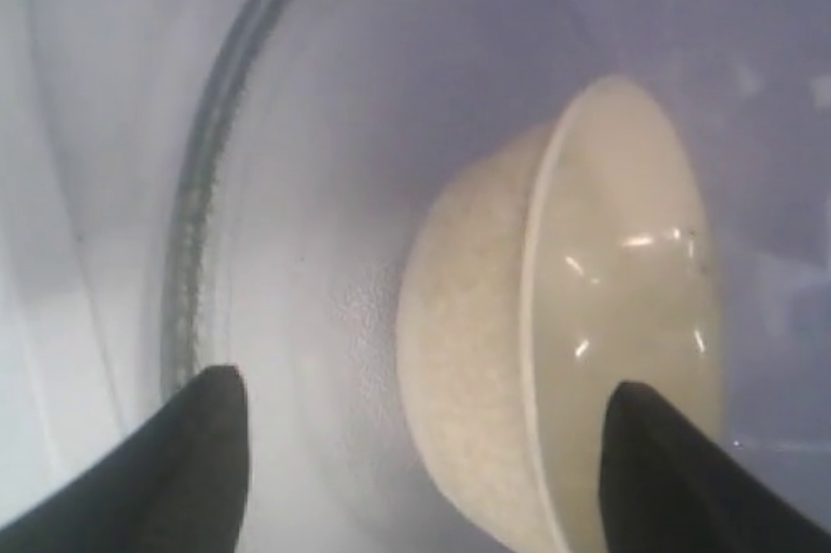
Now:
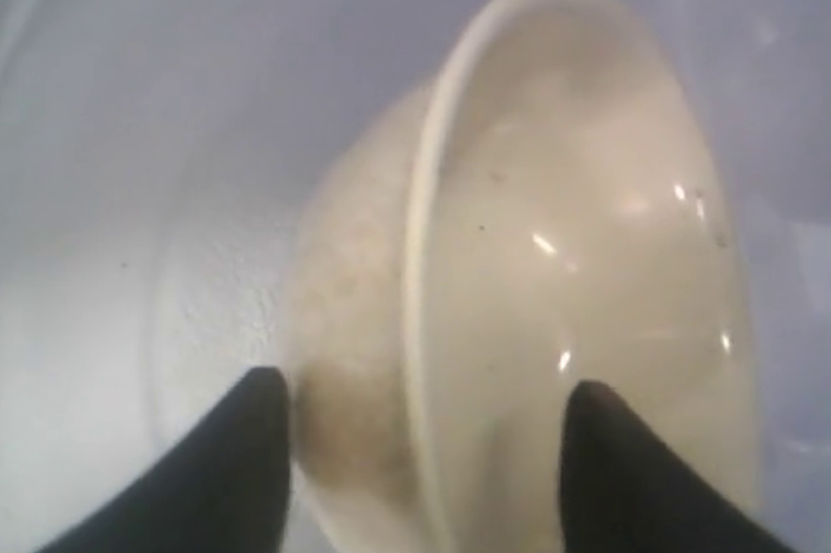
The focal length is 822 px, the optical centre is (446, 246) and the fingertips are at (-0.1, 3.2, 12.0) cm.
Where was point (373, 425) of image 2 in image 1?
[484, 379]
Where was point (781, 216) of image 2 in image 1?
[750, 246]
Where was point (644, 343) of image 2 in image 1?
[649, 344]
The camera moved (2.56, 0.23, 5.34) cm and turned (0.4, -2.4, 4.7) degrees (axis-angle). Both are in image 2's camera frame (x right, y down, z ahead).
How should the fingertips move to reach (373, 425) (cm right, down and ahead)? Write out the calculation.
In image 1: (484, 379)
Lens distortion: small
Corrected for the turn = (484, 379) rotated by (-0.4, 2.4, -4.7) degrees = (530, 380)
Shift in x = 530 - 373 = 157 px
Pixels from centre = 530 - 446 = 84 px
Depth = (focal length · move right - pixels from centre · move ahead) / shift = (822 · 2.56 - 84 · 5.34) / 157 = (2104.32 - 448.56) / 157 = 1655.76 / 157 = 10.5 cm
Right of the camera = (x - centre x) · depth / focal length = (373 - 446) · 10.5 / 822 = -0.9 cm
Down from the camera = (y - centre y) · depth / focal length = (425 - 246) · 10.5 / 822 = 2.3 cm
Offset = (right, down, depth) - fingertips = (-0.9, 2.3, 10.5) - (-0.1, 3.2, 12.0) = (-0.8, -0.9, -1.5) cm
Between the fingers? maybe
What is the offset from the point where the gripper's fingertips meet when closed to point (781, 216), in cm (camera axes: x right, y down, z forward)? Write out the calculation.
In image 1: (750, 246)
Lens distortion: small
Corrected for the turn = (750, 246) rotated by (-0.4, 2.4, -4.7) degrees = (789, 225)
Shift in y = 225 - 216 = 9 px, too small to triangulate
Depth by eye ≈ 30.9 cm
Right of the camera = (x - centre x) · depth / focal length = (781 - 446) · 30.9 / 822 = 12.6 cm
Down from the camera = (y - centre y) · depth / focal length = (216 - 246) · 30.9 / 822 = -1.1 cm
Offset = (right, down, depth) - fingertips = (12.6, -1.1, 30.9) - (-0.1, 3.2, 12.0) = (12.7, -4.3, 18.9) cm
Between the fingers? no
